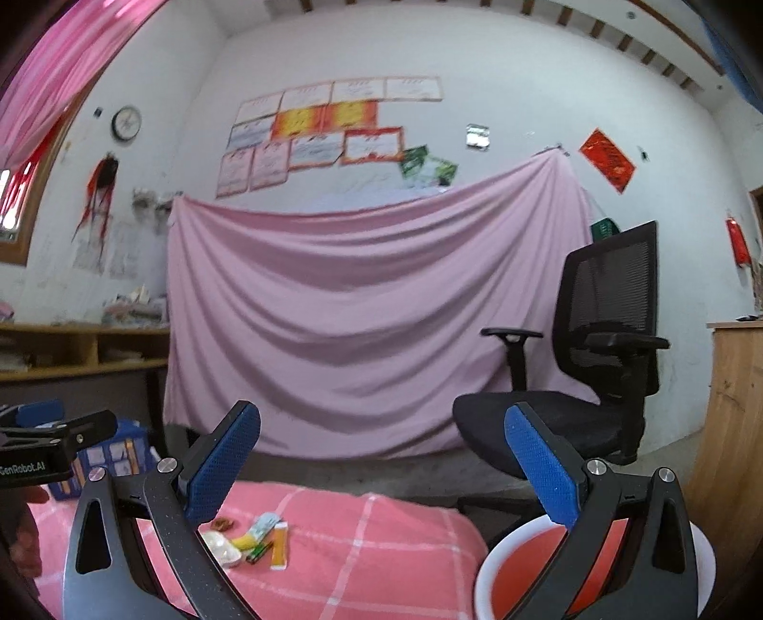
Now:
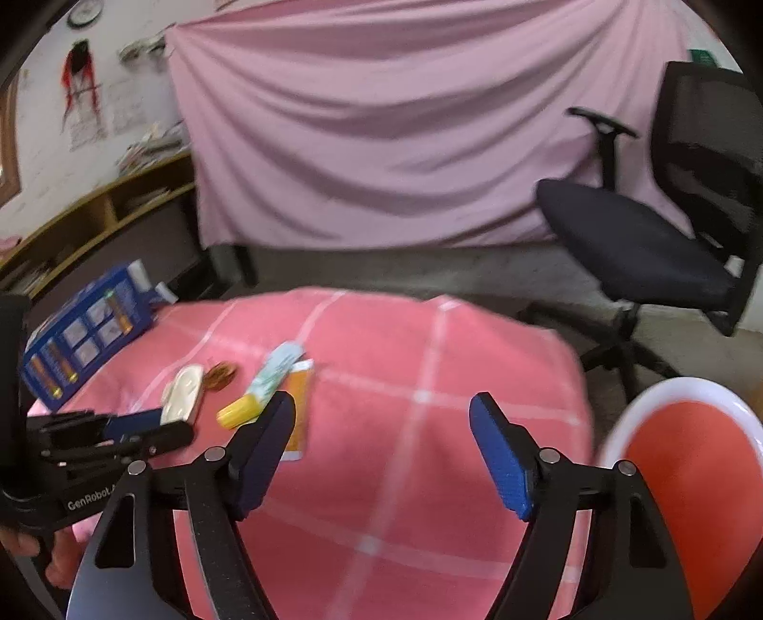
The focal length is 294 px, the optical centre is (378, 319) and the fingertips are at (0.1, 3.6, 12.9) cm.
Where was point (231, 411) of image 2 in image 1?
[236, 542]
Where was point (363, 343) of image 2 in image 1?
[319, 516]
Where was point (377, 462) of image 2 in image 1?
[333, 572]
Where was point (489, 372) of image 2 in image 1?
[398, 530]
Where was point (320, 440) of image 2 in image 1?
[297, 561]
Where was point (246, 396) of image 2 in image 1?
[245, 536]
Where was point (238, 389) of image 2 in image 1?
[238, 532]
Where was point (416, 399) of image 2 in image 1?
[354, 544]
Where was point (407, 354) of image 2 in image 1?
[347, 522]
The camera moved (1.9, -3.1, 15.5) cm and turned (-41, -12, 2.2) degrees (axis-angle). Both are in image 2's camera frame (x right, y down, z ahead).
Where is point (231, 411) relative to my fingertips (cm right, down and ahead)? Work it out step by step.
Same point in image 1: (236, 542)
Lens distortion: too large to triangulate
Depth by eye: about 16.9 cm
Right of the camera: about -9.7 cm
Down from the camera: about 6.1 cm
Offset = (right, down, depth) - fingertips = (-9.7, 6.1, 16.9) - (0.1, 3.6, 12.9) = (-9.8, 2.5, 4.0) cm
Is that point where the fingertips would close? no
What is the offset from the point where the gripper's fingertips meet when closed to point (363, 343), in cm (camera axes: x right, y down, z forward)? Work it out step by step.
Same point in image 1: (319, 516)
Lens distortion: too large to triangulate
Depth by eye: about 22.6 cm
Right of the camera = (x - centre x) * depth / focal length = (363 - 378) * 22.6 / 294 = -1.2 cm
Down from the camera = (y - centre y) * depth / focal length = (343 - 319) * 22.6 / 294 = 1.8 cm
Offset = (right, down, depth) - fingertips = (-1.2, 1.8, 22.6) - (0.1, 3.6, 12.9) = (-1.3, -1.8, 9.7) cm
Is that point where the fingertips would close? no
